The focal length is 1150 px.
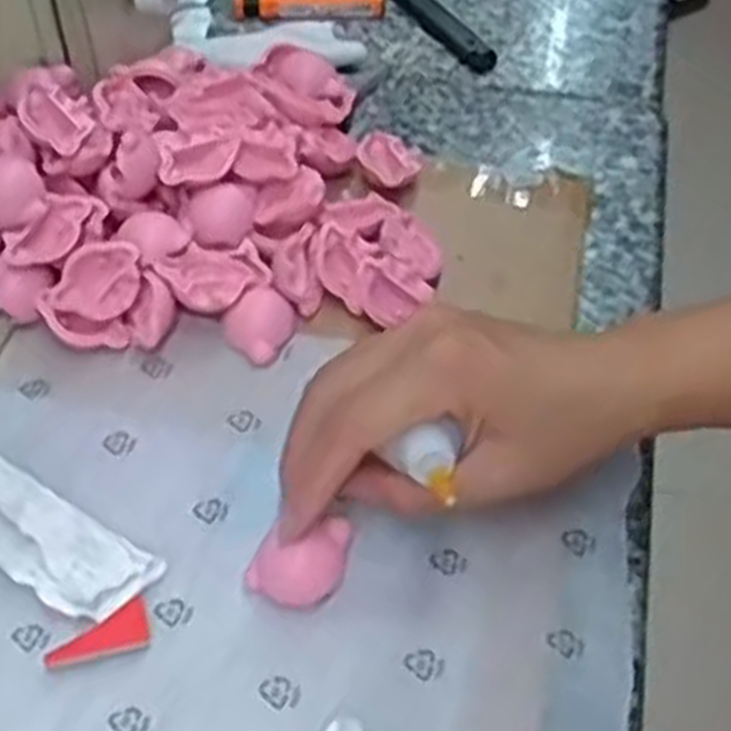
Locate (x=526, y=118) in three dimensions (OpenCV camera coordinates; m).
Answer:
(0.078, -0.121, 0.560)

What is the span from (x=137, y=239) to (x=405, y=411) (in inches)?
6.01

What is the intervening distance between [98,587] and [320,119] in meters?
0.24

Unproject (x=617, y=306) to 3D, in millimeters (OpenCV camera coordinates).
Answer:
(104, -24, 478)

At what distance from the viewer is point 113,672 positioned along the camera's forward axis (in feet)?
1.19

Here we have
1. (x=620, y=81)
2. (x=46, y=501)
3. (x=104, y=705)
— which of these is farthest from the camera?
(x=620, y=81)

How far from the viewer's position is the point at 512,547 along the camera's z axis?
391mm

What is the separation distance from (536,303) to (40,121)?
0.701 feet

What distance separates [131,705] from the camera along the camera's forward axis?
1.166 ft

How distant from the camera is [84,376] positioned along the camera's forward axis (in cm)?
44.6

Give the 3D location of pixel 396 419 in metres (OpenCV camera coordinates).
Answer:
(0.010, 0.017, 0.357)

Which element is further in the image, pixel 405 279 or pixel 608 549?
pixel 405 279

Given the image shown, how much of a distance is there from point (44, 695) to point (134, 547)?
5.6cm

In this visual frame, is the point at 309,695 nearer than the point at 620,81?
Yes

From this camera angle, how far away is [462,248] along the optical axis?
488 millimetres

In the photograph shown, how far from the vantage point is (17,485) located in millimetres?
403

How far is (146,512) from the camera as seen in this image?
1.313 feet

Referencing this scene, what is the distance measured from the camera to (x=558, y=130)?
55.3 centimetres

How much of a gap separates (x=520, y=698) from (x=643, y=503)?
9.2 centimetres

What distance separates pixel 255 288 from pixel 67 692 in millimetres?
171

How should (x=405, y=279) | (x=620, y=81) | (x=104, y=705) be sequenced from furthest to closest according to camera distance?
(x=620, y=81)
(x=405, y=279)
(x=104, y=705)

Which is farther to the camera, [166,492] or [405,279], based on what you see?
[405,279]

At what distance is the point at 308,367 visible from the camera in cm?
44.2
